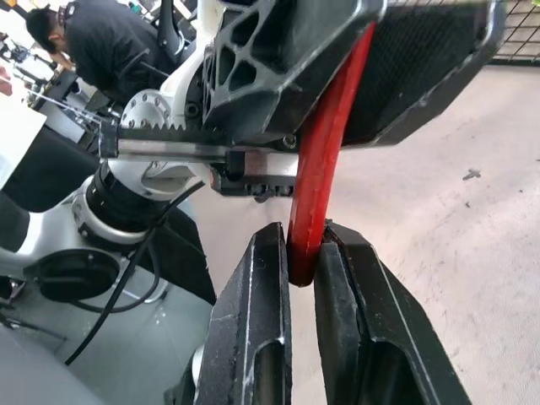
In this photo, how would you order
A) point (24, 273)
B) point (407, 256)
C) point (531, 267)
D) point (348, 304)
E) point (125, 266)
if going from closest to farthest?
point (348, 304), point (531, 267), point (407, 256), point (24, 273), point (125, 266)

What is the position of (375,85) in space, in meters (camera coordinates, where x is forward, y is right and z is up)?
(0.061, 0.020, 0.021)

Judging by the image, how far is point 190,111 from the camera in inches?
5.38

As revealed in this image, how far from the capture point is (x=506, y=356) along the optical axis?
0.136 metres

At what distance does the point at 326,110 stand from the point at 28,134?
80.6 centimetres

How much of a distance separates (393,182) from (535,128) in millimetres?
78

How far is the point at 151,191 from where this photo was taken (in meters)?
0.230

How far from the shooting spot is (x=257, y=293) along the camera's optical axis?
0.211ft

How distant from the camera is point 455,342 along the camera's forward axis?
0.149 metres

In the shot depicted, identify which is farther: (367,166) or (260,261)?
(367,166)

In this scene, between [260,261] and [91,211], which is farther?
[91,211]

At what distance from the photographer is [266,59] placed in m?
0.065

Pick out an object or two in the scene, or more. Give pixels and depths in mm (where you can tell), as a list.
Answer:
- person (102,59)
- handle (325,186): 71 mm

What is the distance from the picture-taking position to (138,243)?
27.3cm

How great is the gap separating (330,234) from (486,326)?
0.114 meters

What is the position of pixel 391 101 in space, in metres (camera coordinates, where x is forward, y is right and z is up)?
(0.061, 0.023, 0.018)

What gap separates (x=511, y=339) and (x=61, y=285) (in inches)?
10.61

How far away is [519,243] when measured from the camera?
153 mm
